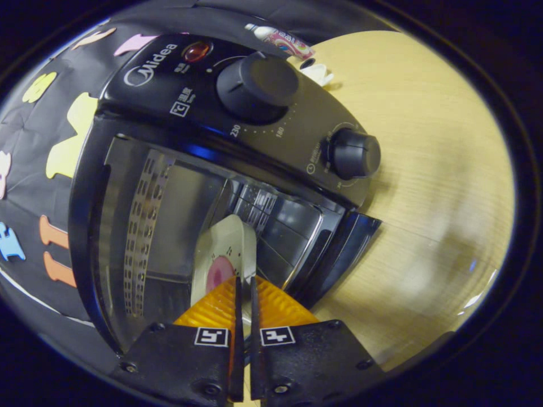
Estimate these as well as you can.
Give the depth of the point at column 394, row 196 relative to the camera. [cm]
About 14.0 cm.
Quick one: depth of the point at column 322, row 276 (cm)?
About 13.9 cm.
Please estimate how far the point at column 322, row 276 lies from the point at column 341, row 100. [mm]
About 257 mm.
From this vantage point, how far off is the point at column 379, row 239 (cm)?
About 14.1 cm.
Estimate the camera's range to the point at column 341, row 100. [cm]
About 21.2 cm.
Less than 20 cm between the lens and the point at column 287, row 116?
Yes.
